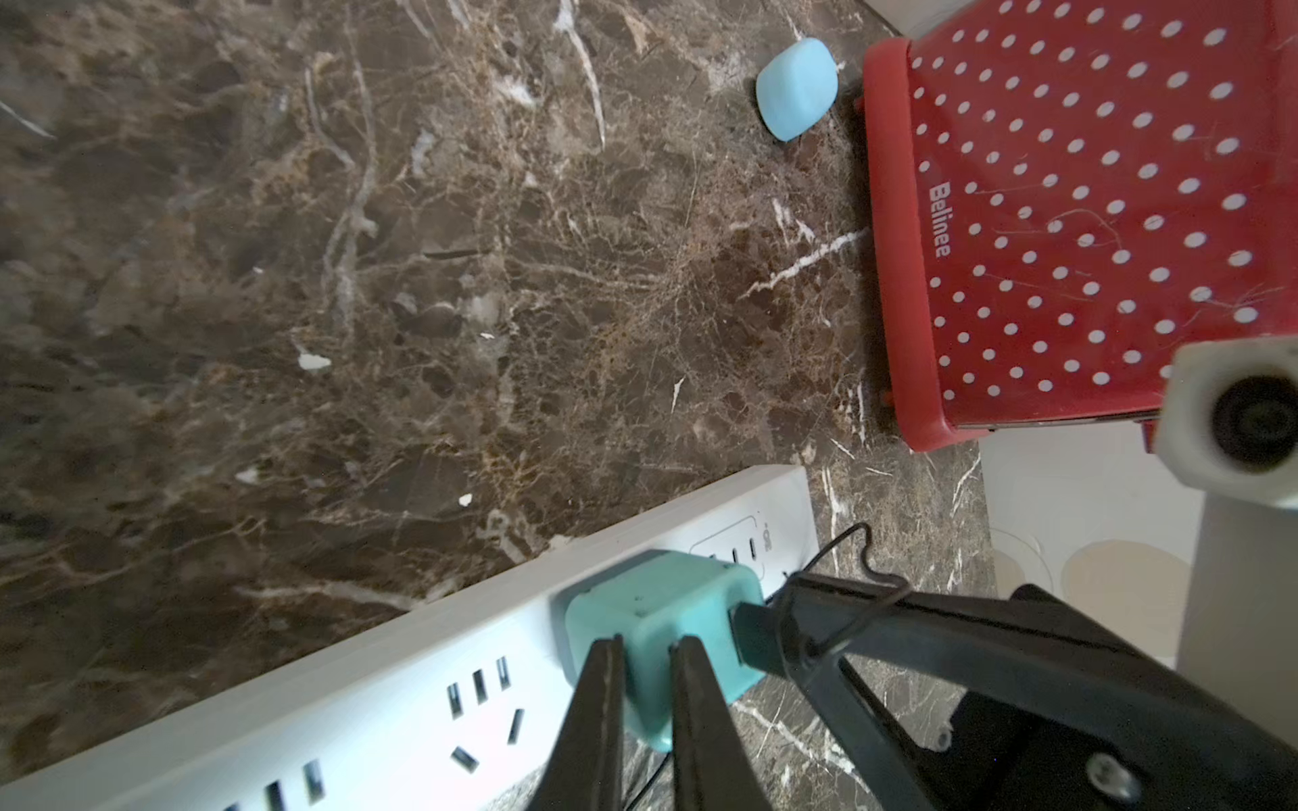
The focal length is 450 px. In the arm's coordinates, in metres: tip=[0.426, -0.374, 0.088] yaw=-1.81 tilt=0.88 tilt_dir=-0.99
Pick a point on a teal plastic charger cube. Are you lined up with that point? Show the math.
Teal plastic charger cube: at (653, 618)
Spot straight below the gripper: (635, 657)
Gap right in the image ≈ 0.006 m
Gap up in the image ≈ 0.007 m
Image right, in the arm's axes = (cos(yaw), sin(yaw)) = (cos(-1.81), sin(-1.81)) = (-0.237, -0.972)
Image up, in the arm's axes = (-sin(yaw), cos(yaw)) = (0.972, -0.237)
Move = gap right · image right + gap up · image up = 0.006 · (-0.237, -0.972) + 0.007 · (0.972, -0.237) = (0.005, -0.007) m
Target = tip + move = (0.426, -0.374) + (0.005, -0.007) = (0.431, -0.381) m
Length of the move = √(0.005² + (-0.007)²) = 0.009 m
Lined up (within 0.02 m)? 0.009 < 0.02, so yes
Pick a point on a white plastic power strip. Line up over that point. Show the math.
White plastic power strip: at (393, 674)
Spot straight below the gripper: (635, 657)
Gap right in the image ≈ -0.038 m
Gap up in the image ≈ -0.006 m
Image right, in the arm's axes = (cos(yaw), sin(yaw)) = (cos(-1.81), sin(-1.81)) = (-0.237, -0.972)
Image up, in the arm's axes = (-sin(yaw), cos(yaw)) = (0.972, -0.237)
Move = gap right · image right + gap up · image up = -0.038 · (-0.237, -0.972) + (-0.006) · (0.972, -0.237) = (0.003, 0.038) m
Target = tip + move = (0.426, -0.374) + (0.003, 0.038) = (0.429, -0.336) m
Length of the move = √(0.003² + 0.038²) = 0.038 m
Already lined up (within 0.02 m)? 0.038 ≥ 0.02, so no
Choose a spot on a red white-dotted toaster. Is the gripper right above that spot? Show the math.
Red white-dotted toaster: at (1053, 211)
Spot straight below the gripper: (635, 657)
Gap right in the image ≈ 0.261 m
Gap up in the image ≈ 0.169 m
Image right, in the arm's axes = (cos(yaw), sin(yaw)) = (cos(-1.81), sin(-1.81)) = (-0.237, -0.972)
Image up, in the arm's axes = (-sin(yaw), cos(yaw)) = (0.972, -0.237)
Move = gap right · image right + gap up · image up = 0.261 · (-0.237, -0.972) + 0.169 · (0.972, -0.237) = (0.102, -0.294) m
Target = tip + move = (0.426, -0.374) + (0.102, -0.294) = (0.528, -0.668) m
Length of the move = √(0.102² + (-0.294)²) = 0.311 m
Lined up (within 0.02 m)? 0.311 ≥ 0.02, so no
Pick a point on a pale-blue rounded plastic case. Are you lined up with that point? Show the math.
Pale-blue rounded plastic case: at (798, 87)
Spot straight below the gripper: (635, 657)
Gap right in the image ≈ 0.147 m
Gap up in the image ≈ 0.232 m
Image right, in the arm's axes = (cos(yaw), sin(yaw)) = (cos(-1.81), sin(-1.81)) = (-0.237, -0.972)
Image up, in the arm's axes = (-sin(yaw), cos(yaw)) = (0.972, -0.237)
Move = gap right · image right + gap up · image up = 0.147 · (-0.237, -0.972) + 0.232 · (0.972, -0.237) = (0.191, -0.198) m
Target = tip + move = (0.426, -0.374) + (0.191, -0.198) = (0.617, -0.572) m
Length of the move = √(0.191² + (-0.198)²) = 0.275 m
Lined up (within 0.02 m)? 0.275 ≥ 0.02, so no
